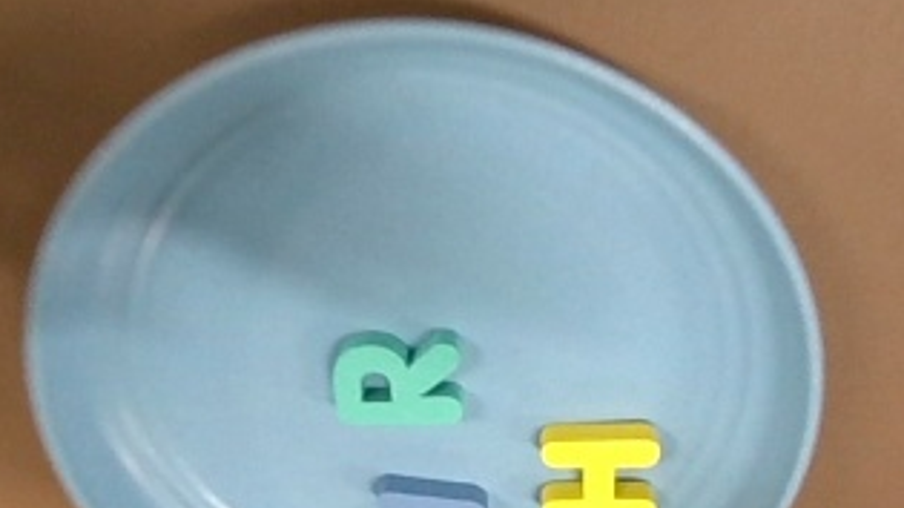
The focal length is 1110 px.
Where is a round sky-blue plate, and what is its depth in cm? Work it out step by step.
Pixel: (408, 233)
Edges: (27, 355), (819, 355)
Size in pixels = 819 - 27 = 792 px
True size ~ 19.2 cm
Depth = focal length * true size / size in pixels = 1110 * 19.2 / 792 = 26.9 cm
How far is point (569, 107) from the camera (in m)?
0.253
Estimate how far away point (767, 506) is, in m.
0.286
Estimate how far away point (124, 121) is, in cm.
24.3
